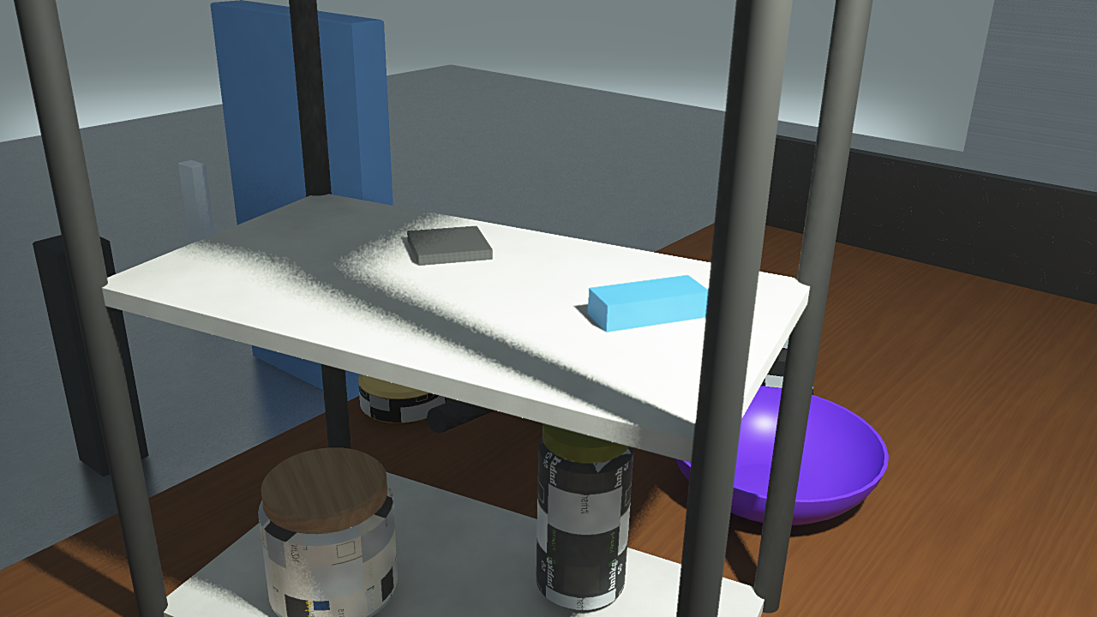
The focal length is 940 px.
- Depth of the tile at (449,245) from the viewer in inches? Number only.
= 23.7
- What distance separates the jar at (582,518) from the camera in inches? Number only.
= 24.2
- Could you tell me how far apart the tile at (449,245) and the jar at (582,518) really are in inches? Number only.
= 7.8
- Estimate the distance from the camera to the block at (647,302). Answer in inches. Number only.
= 19.9
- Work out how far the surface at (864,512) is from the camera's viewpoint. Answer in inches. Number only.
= 30.9
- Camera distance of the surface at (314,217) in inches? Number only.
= 26.3
